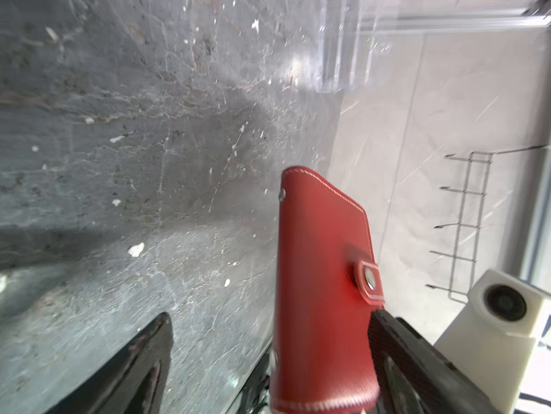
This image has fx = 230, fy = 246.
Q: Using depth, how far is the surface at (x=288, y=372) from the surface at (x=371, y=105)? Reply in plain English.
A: Roughly 71.2 cm in a straight line.
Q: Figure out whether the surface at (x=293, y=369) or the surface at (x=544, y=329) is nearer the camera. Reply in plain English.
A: The surface at (x=293, y=369) sits closer.
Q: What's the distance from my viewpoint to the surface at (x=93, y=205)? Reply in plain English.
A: 9.3 cm from the camera.
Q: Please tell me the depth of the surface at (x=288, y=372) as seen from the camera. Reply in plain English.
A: Approximately 9.5 cm.
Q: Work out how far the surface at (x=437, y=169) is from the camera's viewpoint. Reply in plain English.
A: The camera is 60.5 cm from the surface at (x=437, y=169).
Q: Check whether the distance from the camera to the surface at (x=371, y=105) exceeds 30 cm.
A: yes
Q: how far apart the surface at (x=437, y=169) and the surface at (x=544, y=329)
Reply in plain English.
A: 54.9 cm
